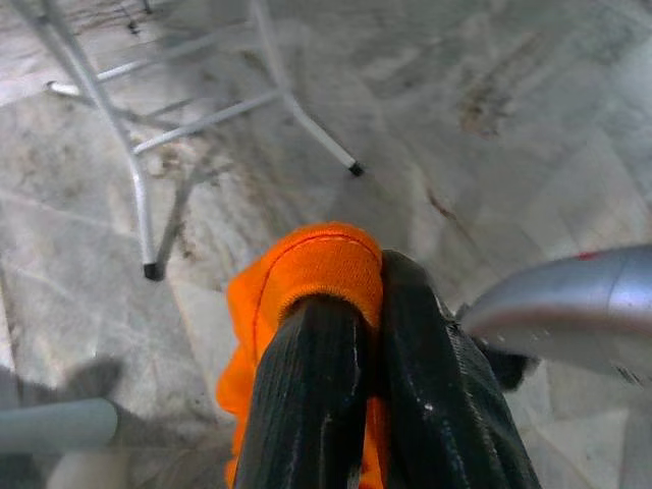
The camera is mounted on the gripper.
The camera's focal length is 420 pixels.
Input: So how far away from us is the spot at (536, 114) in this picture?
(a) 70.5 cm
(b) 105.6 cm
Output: (b)
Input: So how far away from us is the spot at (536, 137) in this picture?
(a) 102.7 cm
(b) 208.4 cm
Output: (a)
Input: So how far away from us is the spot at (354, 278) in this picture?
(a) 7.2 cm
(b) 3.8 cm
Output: (a)
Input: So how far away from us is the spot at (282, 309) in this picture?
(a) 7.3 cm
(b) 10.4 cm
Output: (a)
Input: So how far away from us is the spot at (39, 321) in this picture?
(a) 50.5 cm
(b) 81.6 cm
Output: (b)
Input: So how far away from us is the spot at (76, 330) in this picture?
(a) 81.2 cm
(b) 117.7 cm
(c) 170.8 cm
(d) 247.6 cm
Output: (a)
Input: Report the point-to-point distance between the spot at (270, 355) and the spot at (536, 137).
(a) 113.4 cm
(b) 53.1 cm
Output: (a)
